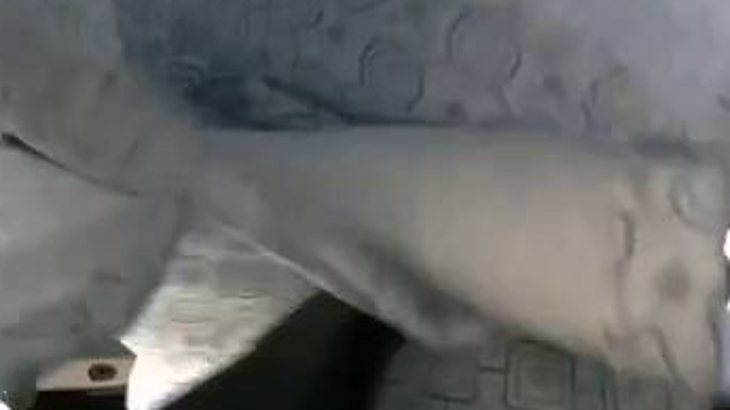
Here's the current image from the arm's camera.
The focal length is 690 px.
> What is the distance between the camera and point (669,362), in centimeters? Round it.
7 centimeters
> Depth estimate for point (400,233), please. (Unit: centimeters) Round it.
8 centimeters
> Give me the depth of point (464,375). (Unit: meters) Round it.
0.08 meters
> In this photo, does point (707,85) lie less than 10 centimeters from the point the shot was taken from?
yes
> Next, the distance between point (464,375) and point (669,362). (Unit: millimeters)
22 millimeters
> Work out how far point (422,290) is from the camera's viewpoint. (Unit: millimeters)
77 millimeters
